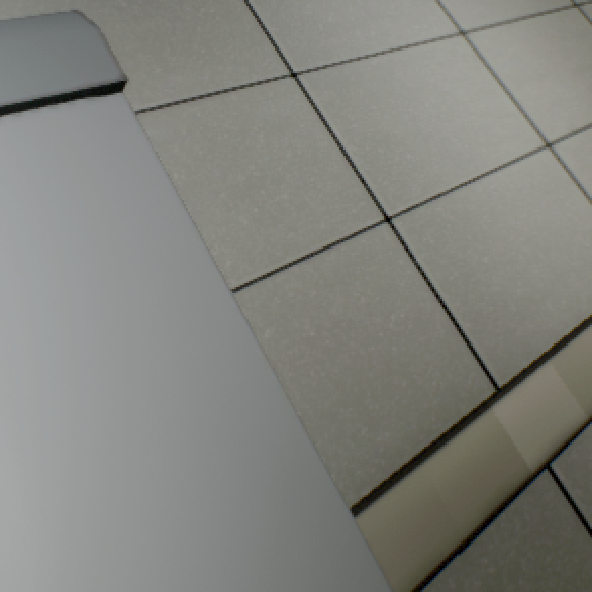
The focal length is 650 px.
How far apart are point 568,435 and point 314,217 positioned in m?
0.77

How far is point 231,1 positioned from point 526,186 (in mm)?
1069

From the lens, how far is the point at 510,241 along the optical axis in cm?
192

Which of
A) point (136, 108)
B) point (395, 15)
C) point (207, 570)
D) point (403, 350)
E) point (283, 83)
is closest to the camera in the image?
point (207, 570)

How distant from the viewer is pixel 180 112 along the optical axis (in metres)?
1.53

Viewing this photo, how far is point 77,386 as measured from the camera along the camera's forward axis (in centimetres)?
113

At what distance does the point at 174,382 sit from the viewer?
1217mm

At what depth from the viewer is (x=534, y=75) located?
233cm

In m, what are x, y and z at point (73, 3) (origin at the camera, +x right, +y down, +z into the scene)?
(-0.57, -0.75, 1.49)

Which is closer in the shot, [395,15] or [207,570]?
[207,570]

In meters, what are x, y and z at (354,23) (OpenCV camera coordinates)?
(0.19, -0.88, 1.98)

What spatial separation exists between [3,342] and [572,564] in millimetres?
1297

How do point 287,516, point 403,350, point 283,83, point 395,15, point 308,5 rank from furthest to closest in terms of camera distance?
point 395,15 → point 308,5 → point 283,83 → point 403,350 → point 287,516

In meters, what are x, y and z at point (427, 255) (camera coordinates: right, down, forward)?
(0.34, -0.12, 1.75)

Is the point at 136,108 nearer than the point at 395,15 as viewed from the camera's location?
Yes

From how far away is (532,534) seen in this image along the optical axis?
1594 mm

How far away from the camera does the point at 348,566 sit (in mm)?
1267

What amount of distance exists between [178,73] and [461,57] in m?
1.08

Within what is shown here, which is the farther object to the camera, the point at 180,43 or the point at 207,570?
the point at 180,43

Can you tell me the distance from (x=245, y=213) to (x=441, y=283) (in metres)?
0.56

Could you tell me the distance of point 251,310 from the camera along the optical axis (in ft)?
4.74

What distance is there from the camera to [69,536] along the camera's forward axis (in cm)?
106

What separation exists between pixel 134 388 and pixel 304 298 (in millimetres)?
487
